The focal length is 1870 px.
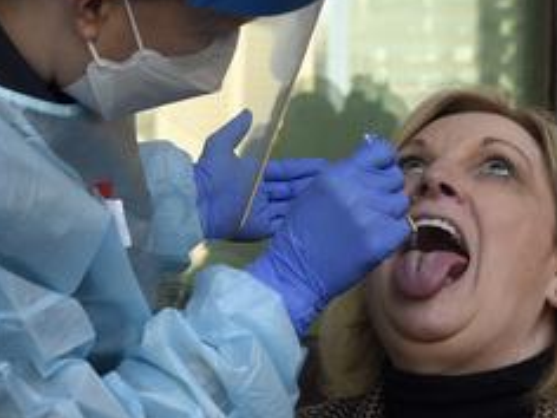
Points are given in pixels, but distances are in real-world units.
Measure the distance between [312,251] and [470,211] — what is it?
1.59 ft

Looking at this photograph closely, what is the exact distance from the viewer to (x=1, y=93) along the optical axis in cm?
175

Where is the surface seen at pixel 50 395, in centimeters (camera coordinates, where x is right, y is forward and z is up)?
(-21, 169, -17)

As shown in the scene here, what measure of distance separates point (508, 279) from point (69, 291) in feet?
2.64

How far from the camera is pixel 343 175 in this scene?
2.07m

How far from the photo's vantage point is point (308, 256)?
6.59 feet

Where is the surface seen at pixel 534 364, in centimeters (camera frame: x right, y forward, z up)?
(33, 243, -20)

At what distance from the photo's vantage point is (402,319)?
2.39m

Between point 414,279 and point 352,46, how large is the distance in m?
1.72

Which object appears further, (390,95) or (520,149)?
(390,95)

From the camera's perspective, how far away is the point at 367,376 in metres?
2.61

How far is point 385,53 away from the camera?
406cm

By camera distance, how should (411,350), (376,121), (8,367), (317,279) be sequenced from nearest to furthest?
(8,367) < (317,279) < (411,350) < (376,121)

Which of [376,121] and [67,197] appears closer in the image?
[67,197]

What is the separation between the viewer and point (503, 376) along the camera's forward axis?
2.39 metres

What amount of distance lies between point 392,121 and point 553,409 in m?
1.73

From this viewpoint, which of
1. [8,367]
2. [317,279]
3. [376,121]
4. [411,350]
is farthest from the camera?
[376,121]

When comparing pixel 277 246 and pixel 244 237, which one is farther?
pixel 244 237

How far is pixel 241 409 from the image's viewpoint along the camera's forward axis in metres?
1.80

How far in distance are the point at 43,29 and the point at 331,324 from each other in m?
0.99

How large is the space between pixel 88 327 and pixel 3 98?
23 centimetres

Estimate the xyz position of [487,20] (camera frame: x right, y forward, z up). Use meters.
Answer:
(0.45, 4.07, 0.41)

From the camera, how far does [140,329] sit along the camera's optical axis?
75.1 inches
